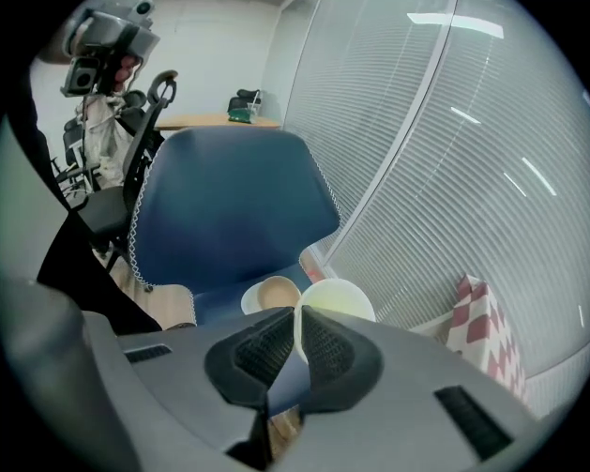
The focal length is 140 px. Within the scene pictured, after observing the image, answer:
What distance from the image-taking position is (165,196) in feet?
0.593

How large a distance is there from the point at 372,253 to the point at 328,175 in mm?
540

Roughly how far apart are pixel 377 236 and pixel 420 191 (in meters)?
0.284

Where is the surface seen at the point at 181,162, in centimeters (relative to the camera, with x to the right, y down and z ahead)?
(-18.4, -11.8, 18.0)

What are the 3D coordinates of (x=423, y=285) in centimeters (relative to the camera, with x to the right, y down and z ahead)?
(54.5, 21.3, 46.5)

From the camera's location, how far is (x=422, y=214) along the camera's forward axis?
44.4 centimetres

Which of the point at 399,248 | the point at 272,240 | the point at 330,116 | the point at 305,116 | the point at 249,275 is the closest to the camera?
the point at 272,240

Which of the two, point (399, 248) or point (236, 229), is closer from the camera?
point (236, 229)

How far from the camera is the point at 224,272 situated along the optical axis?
355 mm

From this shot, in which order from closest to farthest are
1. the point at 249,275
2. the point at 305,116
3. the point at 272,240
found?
the point at 272,240
the point at 249,275
the point at 305,116

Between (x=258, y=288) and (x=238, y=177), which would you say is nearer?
(x=238, y=177)

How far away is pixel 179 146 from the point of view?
6.69 inches

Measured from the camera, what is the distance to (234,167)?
23.2cm

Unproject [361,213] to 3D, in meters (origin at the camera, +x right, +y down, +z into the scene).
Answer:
(0.348, -0.118, 0.701)

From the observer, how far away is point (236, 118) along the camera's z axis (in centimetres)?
68.8

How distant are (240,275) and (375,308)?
2.461 ft

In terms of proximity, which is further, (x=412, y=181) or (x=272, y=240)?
(x=412, y=181)

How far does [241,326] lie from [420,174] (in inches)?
26.92

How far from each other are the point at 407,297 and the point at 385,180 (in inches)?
21.69

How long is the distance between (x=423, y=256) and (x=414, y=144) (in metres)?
0.454

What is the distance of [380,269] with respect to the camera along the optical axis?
65.5 centimetres

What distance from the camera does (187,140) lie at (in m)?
0.173

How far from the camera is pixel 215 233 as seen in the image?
0.269 m
